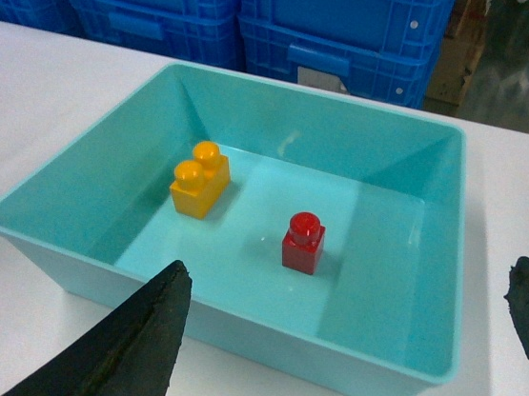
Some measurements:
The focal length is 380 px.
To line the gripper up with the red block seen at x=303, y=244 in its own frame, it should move 2 cm left and 14 cm down.
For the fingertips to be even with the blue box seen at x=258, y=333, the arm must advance 8 cm.
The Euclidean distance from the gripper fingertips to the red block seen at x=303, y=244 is 23 cm.
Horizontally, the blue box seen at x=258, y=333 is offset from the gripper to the left.
